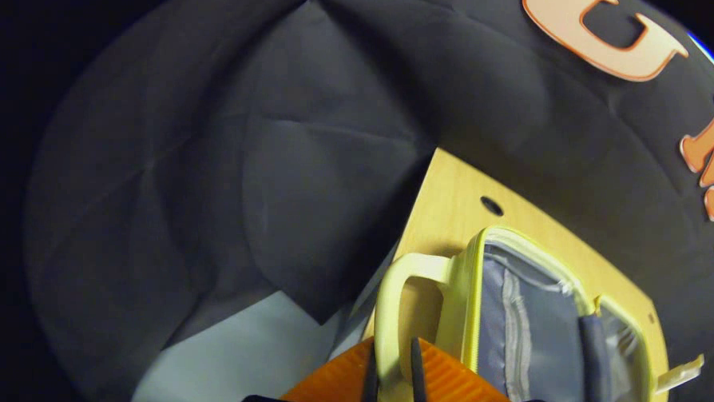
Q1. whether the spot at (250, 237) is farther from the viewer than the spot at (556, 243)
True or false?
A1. true

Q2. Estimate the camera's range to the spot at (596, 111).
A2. 13 inches

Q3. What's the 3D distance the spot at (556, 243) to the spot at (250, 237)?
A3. 31 inches

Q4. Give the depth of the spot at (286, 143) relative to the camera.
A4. 21 inches

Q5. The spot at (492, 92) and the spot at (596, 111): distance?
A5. 9 inches

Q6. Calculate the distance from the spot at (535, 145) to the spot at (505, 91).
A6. 6 inches

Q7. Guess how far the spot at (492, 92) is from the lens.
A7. 17 inches

